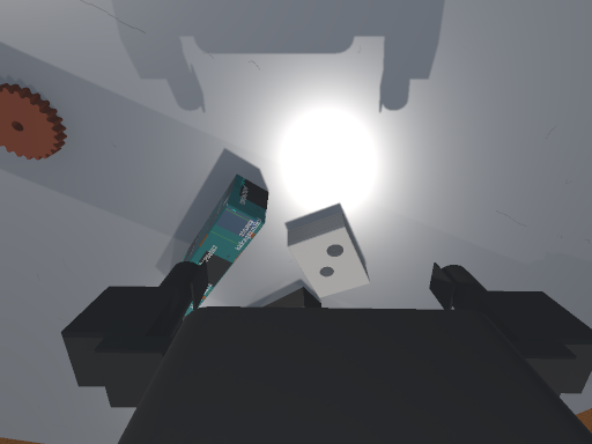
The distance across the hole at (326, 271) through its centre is 1.1 cm.
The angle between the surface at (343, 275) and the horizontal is 0°.
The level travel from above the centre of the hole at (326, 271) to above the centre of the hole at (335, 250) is 2.3 cm.
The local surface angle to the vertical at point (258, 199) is 0°.
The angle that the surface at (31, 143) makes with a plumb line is 90°.
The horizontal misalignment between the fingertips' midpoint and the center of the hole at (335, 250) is 5.7 cm.
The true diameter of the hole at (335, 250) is 1.2 cm.
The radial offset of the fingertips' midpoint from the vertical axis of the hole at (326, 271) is 7.7 cm.
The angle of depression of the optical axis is 53°.
